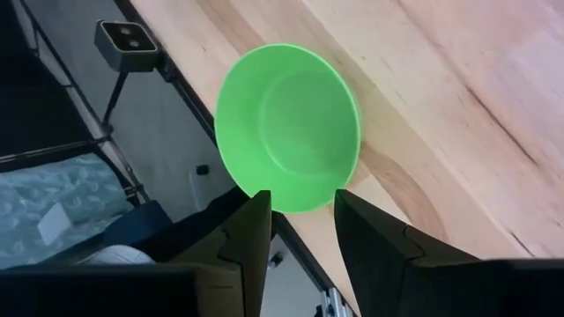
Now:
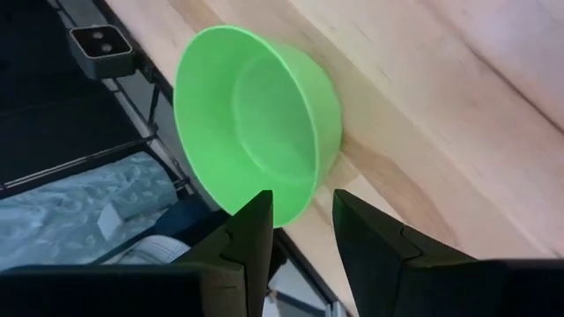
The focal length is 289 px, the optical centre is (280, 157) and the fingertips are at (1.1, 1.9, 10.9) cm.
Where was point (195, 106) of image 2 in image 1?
[233, 105]
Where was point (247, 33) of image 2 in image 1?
[312, 52]
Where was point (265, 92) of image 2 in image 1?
[295, 101]
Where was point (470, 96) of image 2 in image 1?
[464, 121]
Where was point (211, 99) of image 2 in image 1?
[247, 101]
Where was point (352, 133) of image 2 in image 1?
[368, 140]
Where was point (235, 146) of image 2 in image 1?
[257, 144]
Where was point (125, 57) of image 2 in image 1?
[150, 55]
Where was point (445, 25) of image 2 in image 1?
[451, 70]
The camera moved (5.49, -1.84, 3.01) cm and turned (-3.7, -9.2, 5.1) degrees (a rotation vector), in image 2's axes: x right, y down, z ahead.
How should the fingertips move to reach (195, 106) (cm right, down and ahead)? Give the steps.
Match in image 1: (233, 105)
Lens distortion: small
With the camera's turn undone = (233, 105) rotated by (3.7, 9.2, -5.1) degrees = (274, 89)
Shift in x = 274 - 195 = 79 px
Pixels from centre = 274 - 280 = -6 px
Depth = (focal length * move right - pixels from centre * move ahead) / shift = (289 * 5.49 - (-6) * 3.01) / 79 = (1586.61 - (-18.06)) / 79 = 1604.67 / 79 = 20.3 cm
Right of the camera = (x - centre x) * depth / focal length = (195 - 280) * 20.3 / 289 = -6.0 cm
Down from the camera = (y - centre y) * depth / focal length = (106 - 157) * 20.3 / 289 = -3.6 cm
From the fingertips = (right, down, depth) - fingertips = (-6.0, -3.6, 20.3) - (1.1, 1.9, 10.9) = (-7.1, -5.5, 9.4) cm
Between the fingers? no
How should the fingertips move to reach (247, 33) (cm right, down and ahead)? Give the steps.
Match in image 1: (312, 52)
Lens distortion: small
With the camera's turn undone = (312, 52) rotated by (3.7, 9.2, -5.1) degrees = (351, 22)
Shift in x = 351 - 247 = 104 px
Pixels from centre = 351 - 280 = 71 px
Depth = (focal length * move right - pixels from centre * move ahead) / shift = (289 * 5.49 - 71 * 3.01) / 104 = (1586.61 - 213.71) / 104 = 1372.9 / 104 = 13.2 cm
Right of the camera = (x - centre x) * depth / focal length = (247 - 280) * 13.2 / 289 = -1.5 cm
Down from the camera = (y - centre y) * depth / focal length = (33 - 157) * 13.2 / 289 = -5.7 cm
From the fingertips = (right, down, depth) - fingertips = (-1.5, -5.7, 13.2) - (1.1, 1.9, 10.9) = (-2.6, -7.6, 2.3) cm
Between the fingers? no
